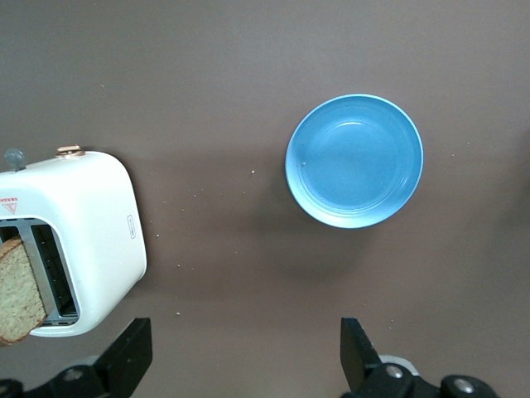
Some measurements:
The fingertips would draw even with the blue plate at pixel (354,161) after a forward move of 13.0 inches.
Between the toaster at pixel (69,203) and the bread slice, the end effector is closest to the toaster.
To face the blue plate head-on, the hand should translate 5.5 inches right and 3.8 inches up.
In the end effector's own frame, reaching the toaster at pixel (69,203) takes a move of 8.7 inches left, 1.7 inches up and 8.3 inches forward.
